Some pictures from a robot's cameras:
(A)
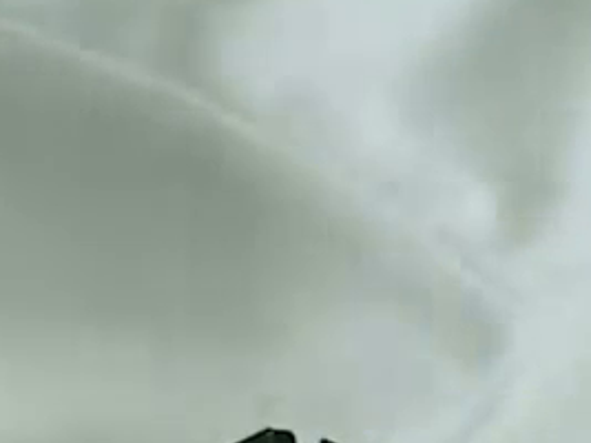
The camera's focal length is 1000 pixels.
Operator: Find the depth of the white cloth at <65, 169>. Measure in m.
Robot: 0.152
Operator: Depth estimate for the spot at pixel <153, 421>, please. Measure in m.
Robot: 0.154
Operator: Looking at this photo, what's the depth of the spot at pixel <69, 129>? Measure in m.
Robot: 0.152
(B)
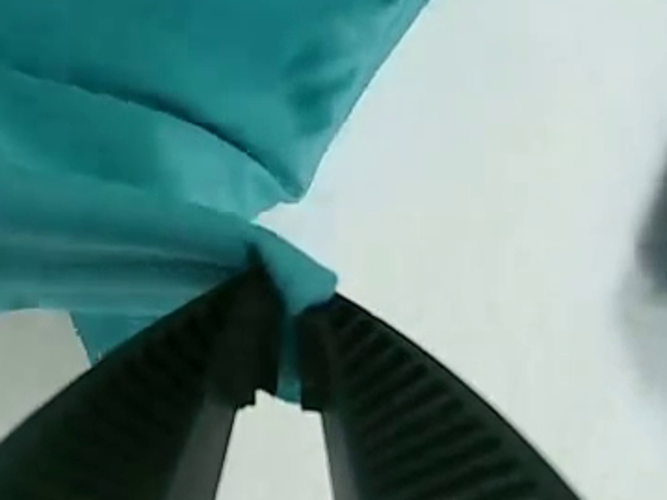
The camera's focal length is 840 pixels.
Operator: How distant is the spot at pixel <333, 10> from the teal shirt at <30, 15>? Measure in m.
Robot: 0.064
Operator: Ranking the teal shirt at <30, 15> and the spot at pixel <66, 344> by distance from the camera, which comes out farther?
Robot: spot at pixel <66, 344>
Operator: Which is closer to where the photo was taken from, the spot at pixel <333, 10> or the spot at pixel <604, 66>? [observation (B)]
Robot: spot at pixel <333, 10>
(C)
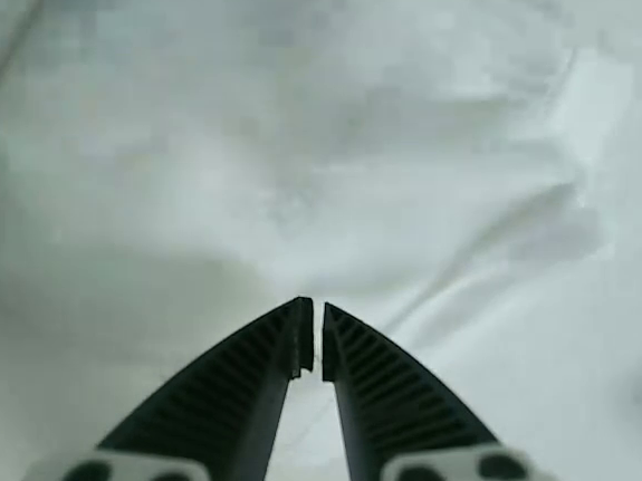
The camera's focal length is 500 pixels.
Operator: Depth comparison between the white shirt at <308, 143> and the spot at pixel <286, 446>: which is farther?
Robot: spot at pixel <286, 446>
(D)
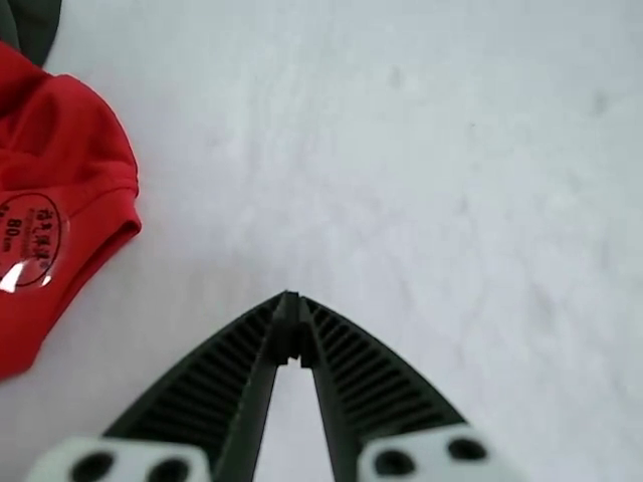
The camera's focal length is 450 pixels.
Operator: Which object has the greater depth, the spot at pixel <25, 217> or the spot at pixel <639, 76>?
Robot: spot at pixel <639, 76>
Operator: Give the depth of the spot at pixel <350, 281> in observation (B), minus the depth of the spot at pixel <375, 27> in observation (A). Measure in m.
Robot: 0.058
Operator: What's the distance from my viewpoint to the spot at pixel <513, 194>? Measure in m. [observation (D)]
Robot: 0.168
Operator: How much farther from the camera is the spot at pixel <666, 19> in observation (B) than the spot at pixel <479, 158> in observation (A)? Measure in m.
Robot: 0.058
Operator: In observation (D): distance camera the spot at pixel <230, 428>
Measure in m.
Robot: 0.082
